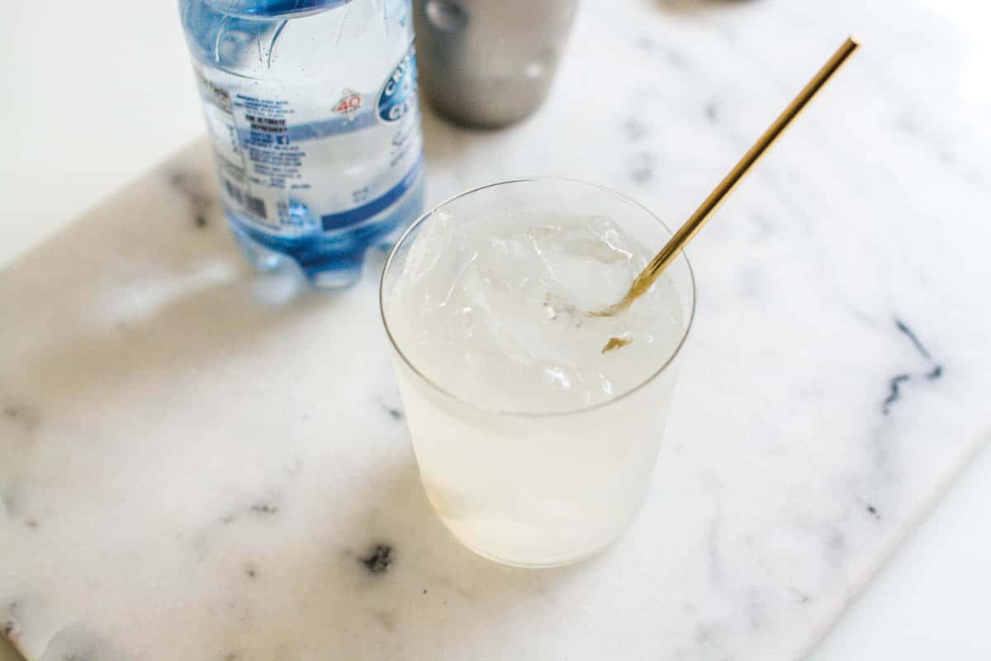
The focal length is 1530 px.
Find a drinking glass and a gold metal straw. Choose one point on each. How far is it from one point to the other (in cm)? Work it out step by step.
Drinking glass: at (537, 449), depth ~ 40.6 cm
Gold metal straw: at (728, 183), depth ~ 39.6 cm
Gap in the image plane ~ 8.6 cm
Depth gap = 40.6 - 39.6 = 1.0 cm
Straight-line distance = sqrt(gap in the image plane**2 + depth gap**2) = sqrt(8.6**2 + 1.0**2) = 8.7 cm
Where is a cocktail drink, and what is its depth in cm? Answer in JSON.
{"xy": [536, 363], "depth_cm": 41.5}
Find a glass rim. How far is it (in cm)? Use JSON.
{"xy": [509, 411], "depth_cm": 39.8}
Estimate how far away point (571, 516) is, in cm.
43.8
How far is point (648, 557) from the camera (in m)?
0.465
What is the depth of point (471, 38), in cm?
55.4
